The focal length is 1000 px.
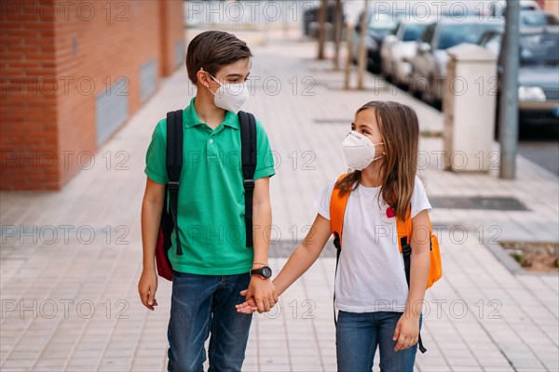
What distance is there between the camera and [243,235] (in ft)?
12.3

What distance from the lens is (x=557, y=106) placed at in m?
14.9

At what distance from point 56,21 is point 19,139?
1.23m

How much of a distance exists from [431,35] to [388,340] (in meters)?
17.4

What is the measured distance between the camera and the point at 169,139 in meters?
3.72

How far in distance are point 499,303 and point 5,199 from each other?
207 inches

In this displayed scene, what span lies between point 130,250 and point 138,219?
1096 mm

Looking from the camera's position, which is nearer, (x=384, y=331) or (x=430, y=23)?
(x=384, y=331)

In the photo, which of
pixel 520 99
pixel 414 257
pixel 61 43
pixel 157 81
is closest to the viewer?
pixel 414 257

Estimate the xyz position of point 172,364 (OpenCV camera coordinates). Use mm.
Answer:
(-409, 685, 3838)

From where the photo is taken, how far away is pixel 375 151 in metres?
3.61

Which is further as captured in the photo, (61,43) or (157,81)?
(157,81)

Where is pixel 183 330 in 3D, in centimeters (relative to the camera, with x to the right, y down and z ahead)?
(-37, 55, 380)

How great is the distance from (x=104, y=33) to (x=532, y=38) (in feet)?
23.6

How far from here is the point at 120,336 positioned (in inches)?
236

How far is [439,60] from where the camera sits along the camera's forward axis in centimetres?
1880

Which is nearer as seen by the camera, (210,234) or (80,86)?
(210,234)

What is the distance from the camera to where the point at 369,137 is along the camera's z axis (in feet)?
11.9

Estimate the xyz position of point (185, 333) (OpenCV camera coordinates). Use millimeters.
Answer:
(-356, 562, 3805)

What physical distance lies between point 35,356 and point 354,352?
8.33 feet

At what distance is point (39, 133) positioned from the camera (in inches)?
396

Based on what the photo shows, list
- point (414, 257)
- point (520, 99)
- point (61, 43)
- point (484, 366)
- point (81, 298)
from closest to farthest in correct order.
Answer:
1. point (414, 257)
2. point (484, 366)
3. point (81, 298)
4. point (61, 43)
5. point (520, 99)

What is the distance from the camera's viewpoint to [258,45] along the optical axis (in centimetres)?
3934
